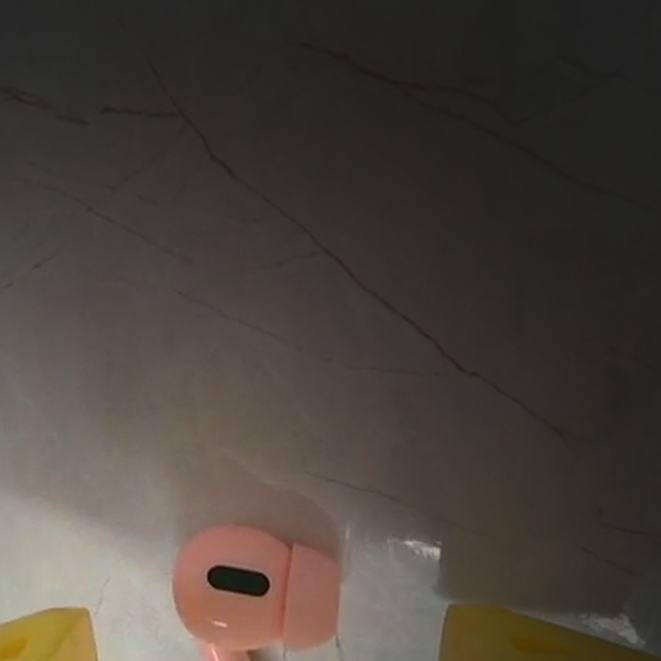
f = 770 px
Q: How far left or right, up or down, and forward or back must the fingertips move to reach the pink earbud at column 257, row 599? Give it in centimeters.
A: 0.1 cm to the left, 0.5 cm up, 0.3 cm forward
